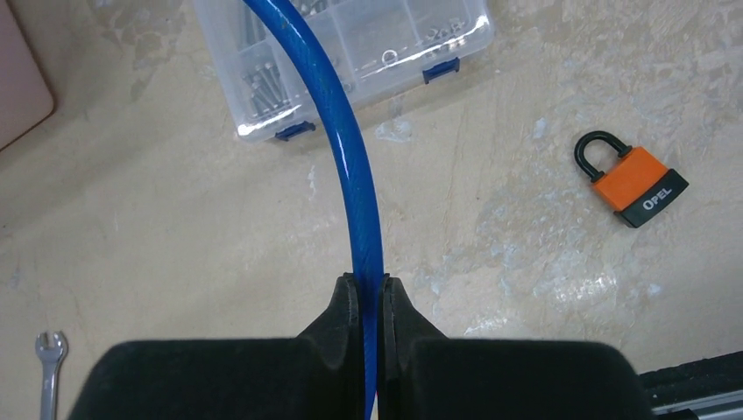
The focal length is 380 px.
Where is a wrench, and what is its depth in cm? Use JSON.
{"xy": [50, 340], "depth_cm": 38.9}
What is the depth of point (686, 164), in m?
0.276
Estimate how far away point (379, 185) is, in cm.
31.7
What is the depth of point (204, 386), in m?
0.031
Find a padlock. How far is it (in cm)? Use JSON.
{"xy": [640, 185], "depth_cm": 26.2}
